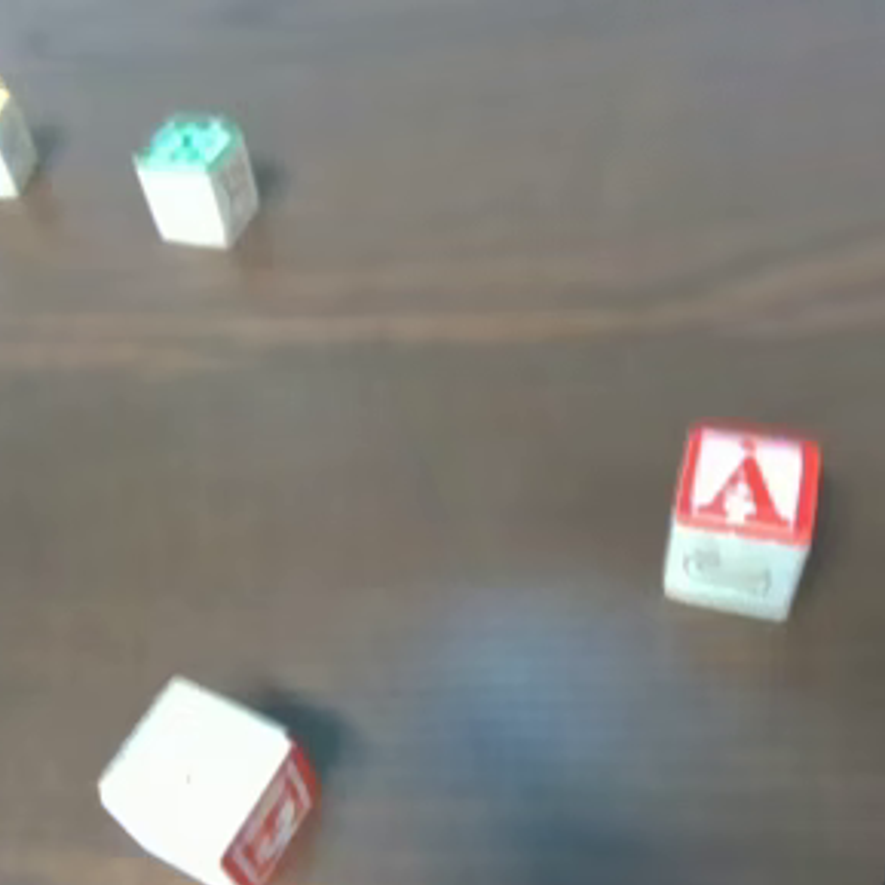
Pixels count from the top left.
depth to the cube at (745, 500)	8.8 inches.
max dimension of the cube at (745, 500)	1.7 inches.
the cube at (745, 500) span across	1.2 inches.
